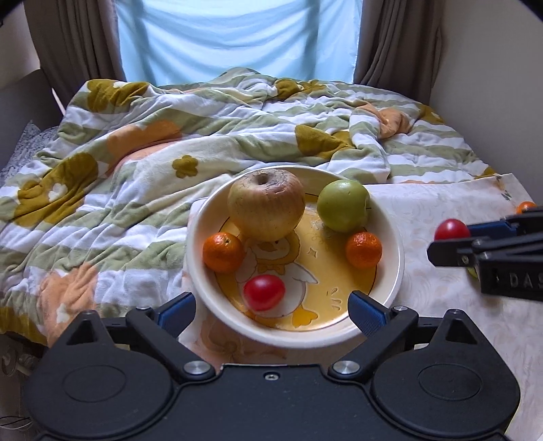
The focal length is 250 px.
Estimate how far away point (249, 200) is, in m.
0.206
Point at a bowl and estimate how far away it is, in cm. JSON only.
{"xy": [395, 271], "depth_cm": 19.7}
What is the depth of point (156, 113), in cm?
62.1
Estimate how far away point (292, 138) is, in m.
0.623
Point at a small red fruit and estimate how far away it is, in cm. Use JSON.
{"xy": [264, 292], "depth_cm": 19.3}
